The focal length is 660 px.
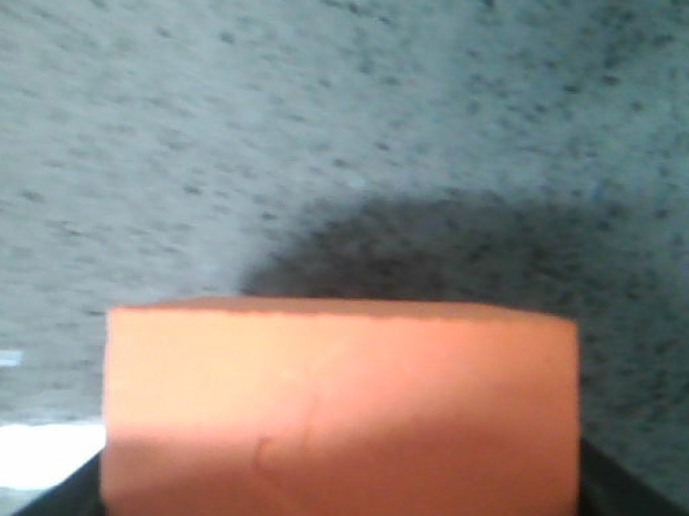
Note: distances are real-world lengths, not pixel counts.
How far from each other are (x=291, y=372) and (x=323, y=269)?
3.07 inches

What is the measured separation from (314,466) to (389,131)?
0.096m

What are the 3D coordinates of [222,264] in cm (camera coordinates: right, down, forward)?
(-2.9, 0.1, 15.7)

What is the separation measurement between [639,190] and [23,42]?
149mm

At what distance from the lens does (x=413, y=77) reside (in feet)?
0.512

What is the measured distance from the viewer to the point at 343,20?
15.7 centimetres

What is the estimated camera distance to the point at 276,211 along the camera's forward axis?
15.7 cm

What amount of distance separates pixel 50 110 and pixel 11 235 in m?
0.031

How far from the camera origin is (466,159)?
0.155m

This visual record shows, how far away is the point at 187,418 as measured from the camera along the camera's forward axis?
0.080 metres

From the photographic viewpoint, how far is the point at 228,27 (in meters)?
0.158

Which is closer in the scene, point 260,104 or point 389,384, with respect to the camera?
point 389,384

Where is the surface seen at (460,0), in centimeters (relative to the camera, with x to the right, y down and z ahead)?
(2.7, -6.0, 15.6)

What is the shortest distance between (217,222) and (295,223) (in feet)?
0.061

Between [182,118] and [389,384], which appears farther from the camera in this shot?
[182,118]

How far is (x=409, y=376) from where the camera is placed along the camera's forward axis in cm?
7.9

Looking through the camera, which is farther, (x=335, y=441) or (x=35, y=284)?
(x=35, y=284)

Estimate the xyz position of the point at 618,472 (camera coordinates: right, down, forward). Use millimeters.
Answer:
(34, 27, 84)

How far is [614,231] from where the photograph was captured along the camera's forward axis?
0.153 m

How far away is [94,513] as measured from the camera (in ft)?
0.253

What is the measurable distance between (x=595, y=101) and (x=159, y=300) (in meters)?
0.112
